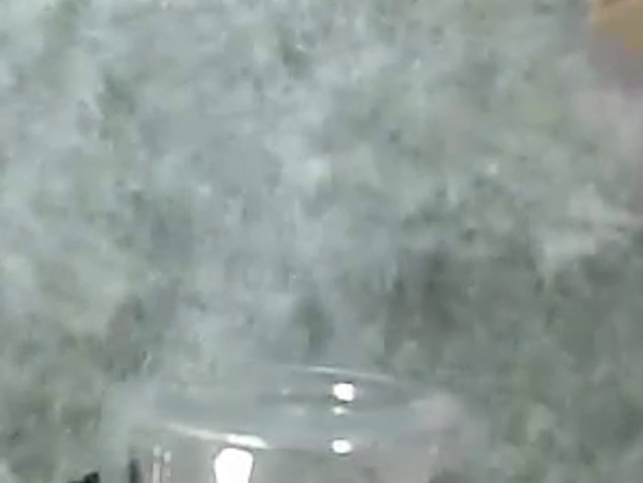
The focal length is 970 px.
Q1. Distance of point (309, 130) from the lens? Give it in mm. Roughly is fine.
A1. 141 millimetres.

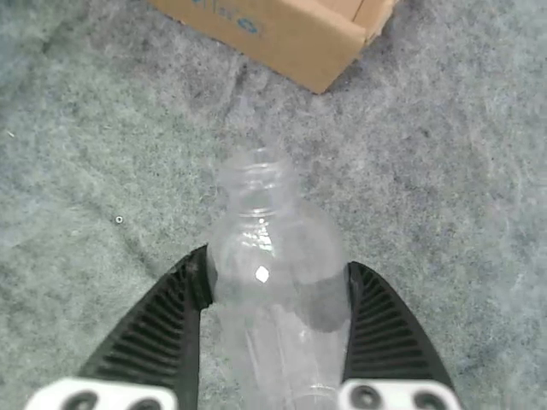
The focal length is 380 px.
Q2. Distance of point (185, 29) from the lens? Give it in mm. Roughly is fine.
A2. 171 millimetres.

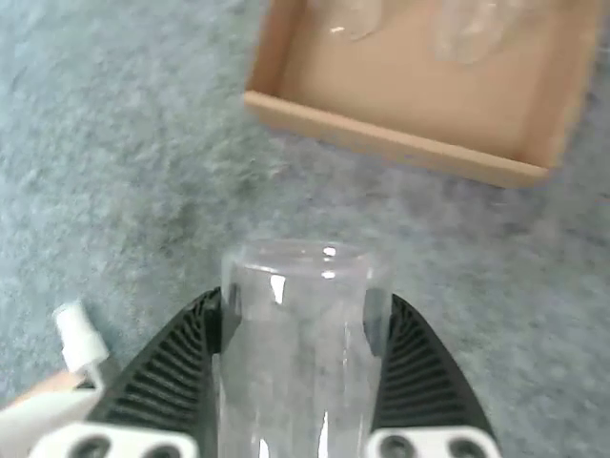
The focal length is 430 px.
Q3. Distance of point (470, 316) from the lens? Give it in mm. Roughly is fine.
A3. 253 millimetres.

